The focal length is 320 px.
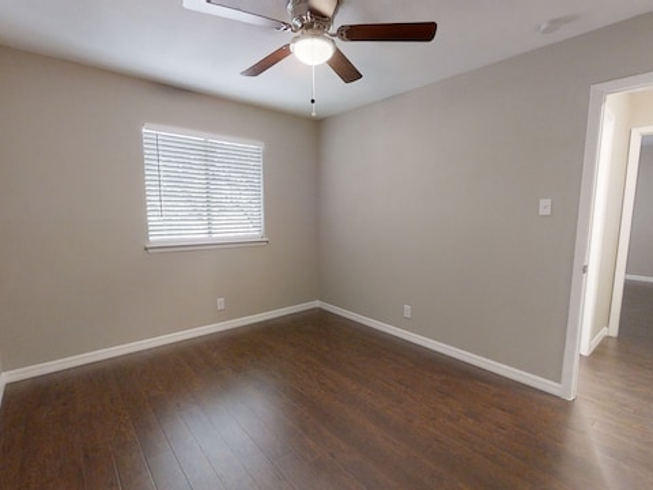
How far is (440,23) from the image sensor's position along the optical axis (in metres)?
2.01

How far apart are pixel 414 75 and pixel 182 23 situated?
1.82m

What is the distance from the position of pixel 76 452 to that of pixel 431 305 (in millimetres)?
2803

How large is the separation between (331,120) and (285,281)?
2.10 meters

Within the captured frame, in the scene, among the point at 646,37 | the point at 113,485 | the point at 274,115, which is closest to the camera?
the point at 113,485

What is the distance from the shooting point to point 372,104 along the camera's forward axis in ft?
11.4

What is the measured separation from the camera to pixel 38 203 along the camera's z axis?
98.8 inches

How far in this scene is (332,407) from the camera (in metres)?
2.21

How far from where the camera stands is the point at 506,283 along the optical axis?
2.58 metres

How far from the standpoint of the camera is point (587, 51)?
2.08 meters

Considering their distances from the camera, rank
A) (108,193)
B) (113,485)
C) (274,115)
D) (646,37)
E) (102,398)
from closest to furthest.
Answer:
(113,485), (646,37), (102,398), (108,193), (274,115)

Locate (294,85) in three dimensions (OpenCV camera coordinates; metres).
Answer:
(-0.30, -1.48, 2.98)

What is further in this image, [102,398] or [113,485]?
[102,398]

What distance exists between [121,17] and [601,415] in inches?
154

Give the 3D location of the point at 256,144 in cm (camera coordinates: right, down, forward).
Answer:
(-81, -115, 371)

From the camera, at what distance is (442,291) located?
3020 millimetres

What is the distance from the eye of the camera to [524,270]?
2.47 metres

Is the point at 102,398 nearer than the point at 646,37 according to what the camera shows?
No

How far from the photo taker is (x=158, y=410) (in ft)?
7.10

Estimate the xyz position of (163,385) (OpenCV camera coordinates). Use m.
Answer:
(-1.24, 1.08, 2.46)

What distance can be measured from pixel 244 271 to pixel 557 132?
316cm

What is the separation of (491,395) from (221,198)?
3.09 m

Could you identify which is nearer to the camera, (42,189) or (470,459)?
(470,459)
